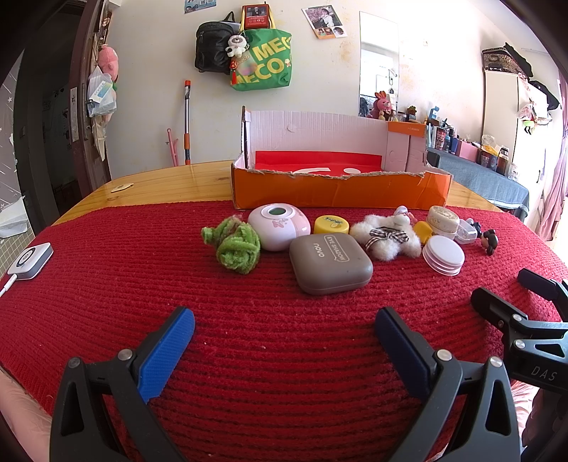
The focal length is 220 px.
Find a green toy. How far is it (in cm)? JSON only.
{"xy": [235, 241], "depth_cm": 13.3}
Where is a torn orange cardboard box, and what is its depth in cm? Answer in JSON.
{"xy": [407, 180], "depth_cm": 20.1}
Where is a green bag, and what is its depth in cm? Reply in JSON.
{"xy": [265, 66], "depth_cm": 84.3}
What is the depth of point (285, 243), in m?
0.155
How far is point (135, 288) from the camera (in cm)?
12.9
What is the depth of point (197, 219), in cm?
21.4
